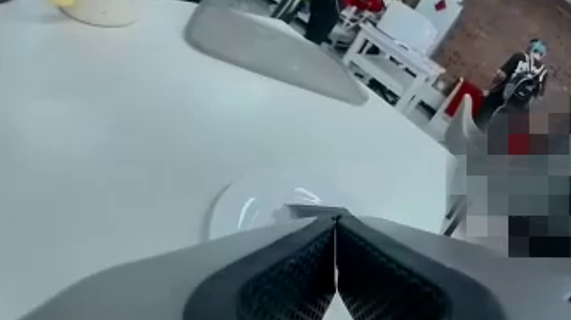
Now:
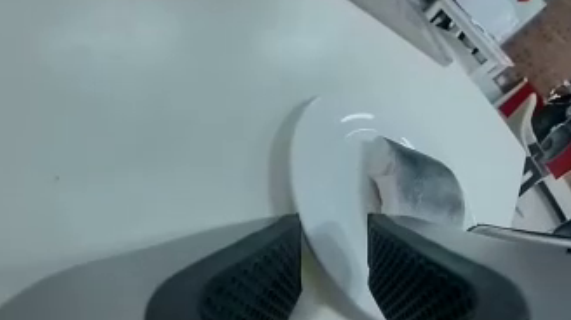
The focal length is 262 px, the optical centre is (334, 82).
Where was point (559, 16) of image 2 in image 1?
[478, 14]
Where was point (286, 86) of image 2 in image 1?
[206, 180]
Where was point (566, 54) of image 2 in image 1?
[493, 46]
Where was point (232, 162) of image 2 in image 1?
[174, 253]
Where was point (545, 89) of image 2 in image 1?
[482, 82]
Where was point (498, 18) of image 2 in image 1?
[419, 34]
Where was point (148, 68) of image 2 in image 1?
[97, 197]
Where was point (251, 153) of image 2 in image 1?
[186, 243]
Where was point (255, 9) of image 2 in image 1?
[170, 116]
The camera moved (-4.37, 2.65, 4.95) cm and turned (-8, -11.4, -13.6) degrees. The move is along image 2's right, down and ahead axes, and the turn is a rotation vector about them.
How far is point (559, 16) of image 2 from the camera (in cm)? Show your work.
Match in image 1: (478, 14)
Lens distortion: too large to triangulate
Depth ≈ 277.1 cm
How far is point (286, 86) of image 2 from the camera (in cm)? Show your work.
Match in image 1: (206, 180)
Lens distortion: too large to triangulate
Depth ≈ 16.8 cm
